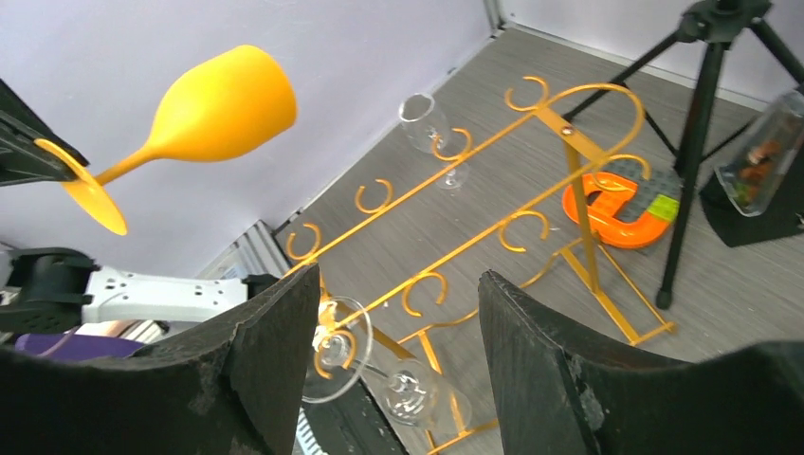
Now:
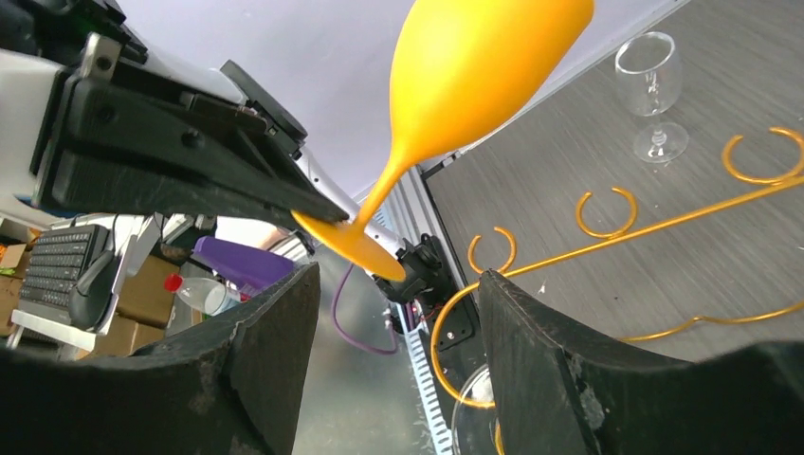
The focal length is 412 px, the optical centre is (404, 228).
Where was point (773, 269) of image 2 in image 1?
[533, 247]
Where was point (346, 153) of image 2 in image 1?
[192, 221]
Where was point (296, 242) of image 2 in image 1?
[147, 324]
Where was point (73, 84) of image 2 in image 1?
out of view
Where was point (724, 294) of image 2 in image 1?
[509, 272]
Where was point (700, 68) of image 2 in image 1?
[468, 120]
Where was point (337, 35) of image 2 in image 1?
hidden
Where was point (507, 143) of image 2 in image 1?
[341, 193]
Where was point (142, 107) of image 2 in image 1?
out of view
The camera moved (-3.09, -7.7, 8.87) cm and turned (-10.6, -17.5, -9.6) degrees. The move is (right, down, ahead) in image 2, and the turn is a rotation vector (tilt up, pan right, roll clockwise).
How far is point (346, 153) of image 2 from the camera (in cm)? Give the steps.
In image 1: (192, 221)
Lens distortion: small
With the camera's turn undone = (192, 221) rotated by (10.6, 17.5, 9.6) degrees = (340, 125)
Parallax in y = 125 - 153 = -28 px
Pixels from centre = 125 - 228 = -103 px
Depth = (focal length * move down - pixels from centre * move ahead) / parallax = (412 * (-7.7) - (-103) * 8.87) / (-28) = (-3172.4 - (-913.61)) / (-28) = -2258.79 / (-28) = 80.7 cm
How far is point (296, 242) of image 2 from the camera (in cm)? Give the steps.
In image 1: (147, 324)
Lens distortion: small
With the camera's turn undone = (147, 324) rotated by (10.6, 17.5, 9.6) degrees = (296, 211)
Parallax in y = 211 - 242 = -31 px
Pixels from centre = 211 - 228 = -17 px
Depth = (focal length * move down - pixels from centre * move ahead) / parallax = (412 * (-7.7) - (-17) * 8.87) / (-31) = (-3172.4 - (-150.79)) / (-31) = -3021.61 / (-31) = 97.5 cm
